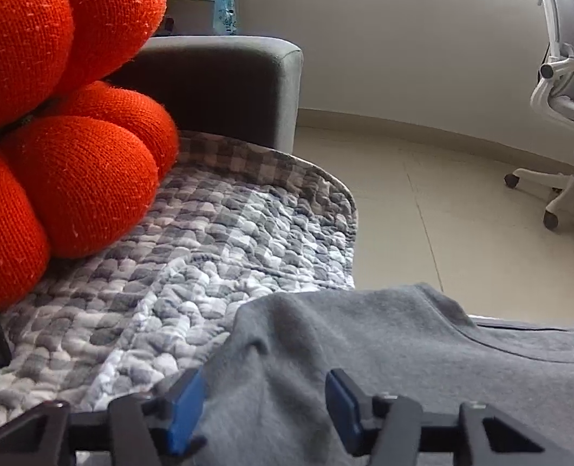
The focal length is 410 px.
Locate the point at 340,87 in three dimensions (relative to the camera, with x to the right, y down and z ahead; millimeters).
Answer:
(256, -686, 1814)

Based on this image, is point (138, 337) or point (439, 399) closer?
point (439, 399)

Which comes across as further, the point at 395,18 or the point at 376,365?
the point at 395,18

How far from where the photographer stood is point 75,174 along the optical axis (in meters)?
0.238

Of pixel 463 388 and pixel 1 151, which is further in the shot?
pixel 1 151

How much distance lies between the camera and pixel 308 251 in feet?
1.274

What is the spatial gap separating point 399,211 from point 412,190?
0.633 feet

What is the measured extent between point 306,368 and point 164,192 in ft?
0.848

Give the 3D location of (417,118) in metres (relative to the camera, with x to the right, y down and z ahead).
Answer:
(0.627, -0.563, 1.835)

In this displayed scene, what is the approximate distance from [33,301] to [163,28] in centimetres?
154.0

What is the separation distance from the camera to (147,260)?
282mm

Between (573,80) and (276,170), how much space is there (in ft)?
4.747

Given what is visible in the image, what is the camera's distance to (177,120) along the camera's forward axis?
0.442 metres

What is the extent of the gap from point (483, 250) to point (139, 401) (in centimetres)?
117.1

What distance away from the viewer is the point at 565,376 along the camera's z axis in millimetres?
194

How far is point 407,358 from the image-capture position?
20.0 cm

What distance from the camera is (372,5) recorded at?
5.246 ft

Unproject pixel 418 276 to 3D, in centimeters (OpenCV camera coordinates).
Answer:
(32.5, 10.2, 95.8)

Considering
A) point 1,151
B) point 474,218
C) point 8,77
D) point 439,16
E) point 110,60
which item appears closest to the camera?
point 8,77

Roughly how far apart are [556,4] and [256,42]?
133.8 cm

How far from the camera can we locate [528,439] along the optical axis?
0.070 metres

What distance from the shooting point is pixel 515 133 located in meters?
1.766

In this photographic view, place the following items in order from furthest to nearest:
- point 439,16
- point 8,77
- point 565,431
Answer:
point 439,16, point 8,77, point 565,431
